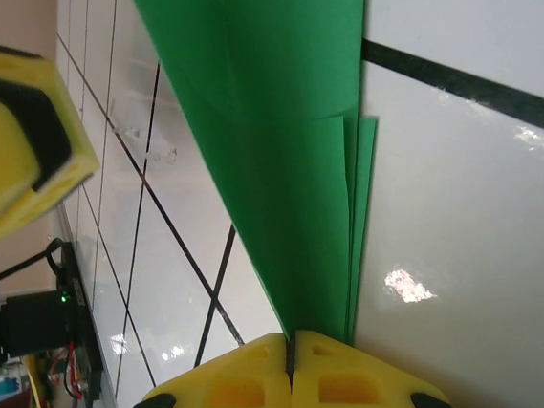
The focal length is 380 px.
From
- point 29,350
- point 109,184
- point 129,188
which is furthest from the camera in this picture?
point 29,350

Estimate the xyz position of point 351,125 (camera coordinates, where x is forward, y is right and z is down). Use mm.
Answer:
(83, 17, -17)

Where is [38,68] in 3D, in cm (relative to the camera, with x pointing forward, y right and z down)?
(9.9, -6.0, -3.5)

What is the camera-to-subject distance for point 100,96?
299 mm

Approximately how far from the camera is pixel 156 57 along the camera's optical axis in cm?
19.1

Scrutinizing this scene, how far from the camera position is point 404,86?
0.074 m

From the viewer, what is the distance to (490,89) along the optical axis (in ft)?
0.199

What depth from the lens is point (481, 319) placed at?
63mm

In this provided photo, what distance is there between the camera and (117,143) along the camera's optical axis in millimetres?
264

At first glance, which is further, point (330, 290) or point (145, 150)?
point (145, 150)

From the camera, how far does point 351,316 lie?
0.087 m

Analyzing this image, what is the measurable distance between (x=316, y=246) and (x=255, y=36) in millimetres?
58

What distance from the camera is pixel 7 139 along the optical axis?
73 mm

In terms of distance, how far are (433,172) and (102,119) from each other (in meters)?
0.285

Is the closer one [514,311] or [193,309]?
[514,311]

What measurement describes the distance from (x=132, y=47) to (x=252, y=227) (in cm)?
17.5

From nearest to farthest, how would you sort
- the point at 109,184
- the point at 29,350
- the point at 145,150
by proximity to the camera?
the point at 145,150 < the point at 109,184 < the point at 29,350

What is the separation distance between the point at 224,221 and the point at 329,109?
66 millimetres

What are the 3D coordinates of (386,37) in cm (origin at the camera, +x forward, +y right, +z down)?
(7.7, 2.4, -3.4)

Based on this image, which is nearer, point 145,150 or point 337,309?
point 337,309

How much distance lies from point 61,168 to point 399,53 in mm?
77

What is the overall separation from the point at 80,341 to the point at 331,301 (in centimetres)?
37.7

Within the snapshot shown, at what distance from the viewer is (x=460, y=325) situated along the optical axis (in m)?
0.066
